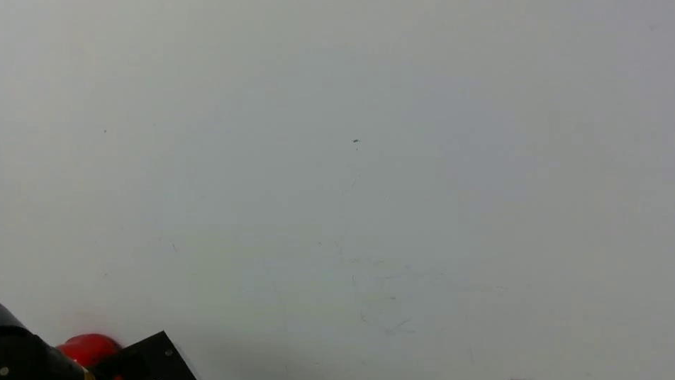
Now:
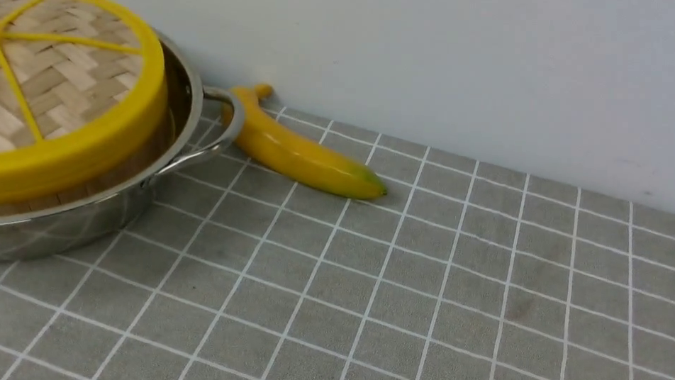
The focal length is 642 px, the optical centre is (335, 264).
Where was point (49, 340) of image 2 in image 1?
out of view
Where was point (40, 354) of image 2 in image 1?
out of view
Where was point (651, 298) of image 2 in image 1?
out of view
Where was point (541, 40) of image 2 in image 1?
out of view
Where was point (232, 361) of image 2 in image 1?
out of view
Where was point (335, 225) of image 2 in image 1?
out of view
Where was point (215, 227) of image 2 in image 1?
out of view
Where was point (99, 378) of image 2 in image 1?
out of view
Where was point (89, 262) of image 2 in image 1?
out of view
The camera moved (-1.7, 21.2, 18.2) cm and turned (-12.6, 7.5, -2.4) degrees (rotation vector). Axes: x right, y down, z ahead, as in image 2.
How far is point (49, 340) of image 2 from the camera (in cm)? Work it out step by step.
Match in image 1: out of view, so can't triangulate
Estimated depth: about 42.5 cm
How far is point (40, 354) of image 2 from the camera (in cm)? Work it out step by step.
Match in image 1: out of view, so can't triangulate
Estimated depth: about 41.7 cm
